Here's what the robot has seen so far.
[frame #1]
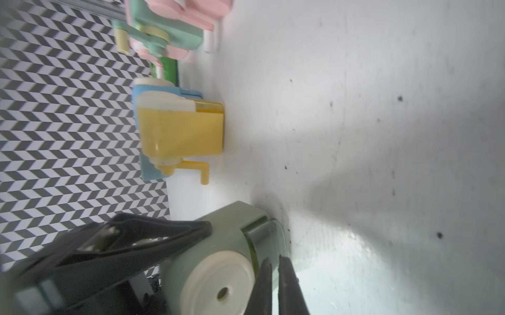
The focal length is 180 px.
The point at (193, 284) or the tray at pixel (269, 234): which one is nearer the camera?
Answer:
The point at (193, 284)
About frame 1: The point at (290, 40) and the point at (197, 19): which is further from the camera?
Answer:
The point at (197, 19)
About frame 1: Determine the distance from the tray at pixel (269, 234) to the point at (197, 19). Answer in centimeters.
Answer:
Approx. 21.3 cm
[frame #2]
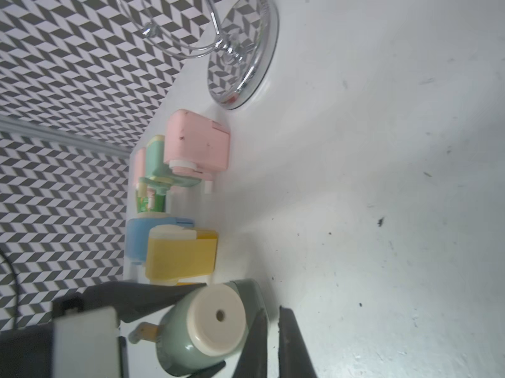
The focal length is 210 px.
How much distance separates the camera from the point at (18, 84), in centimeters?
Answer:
Approx. 54.7 cm
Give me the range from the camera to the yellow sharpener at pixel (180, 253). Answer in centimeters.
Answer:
Approx. 26.8 cm
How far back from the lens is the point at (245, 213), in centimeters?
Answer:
Approx. 25.9 cm
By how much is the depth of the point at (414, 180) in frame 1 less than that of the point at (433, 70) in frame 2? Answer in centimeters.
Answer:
7.0 cm
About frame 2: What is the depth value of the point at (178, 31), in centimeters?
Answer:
Approx. 46.1 cm
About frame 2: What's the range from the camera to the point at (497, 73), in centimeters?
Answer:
Approx. 12.4 cm
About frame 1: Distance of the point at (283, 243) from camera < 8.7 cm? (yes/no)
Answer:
No
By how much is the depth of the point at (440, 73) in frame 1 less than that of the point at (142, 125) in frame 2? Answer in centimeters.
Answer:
66.7 cm
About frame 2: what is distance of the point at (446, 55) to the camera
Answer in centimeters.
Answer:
Approx. 14.3 cm
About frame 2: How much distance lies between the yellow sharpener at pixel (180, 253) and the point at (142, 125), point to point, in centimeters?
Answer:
Approx. 61.4 cm
